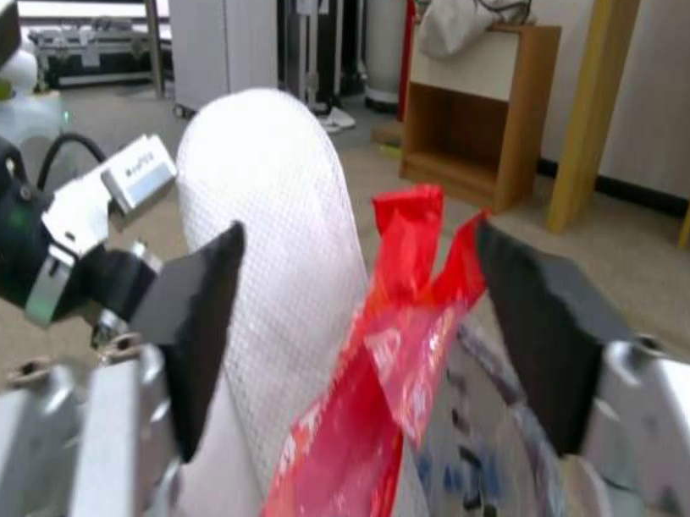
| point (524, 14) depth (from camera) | 4 feet |
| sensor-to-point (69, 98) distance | 8 feet |
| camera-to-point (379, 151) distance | 6 feet |
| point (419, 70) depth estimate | 5 feet |
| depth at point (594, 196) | 5 feet |
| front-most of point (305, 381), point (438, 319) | point (438, 319) |
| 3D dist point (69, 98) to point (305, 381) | 10 feet |
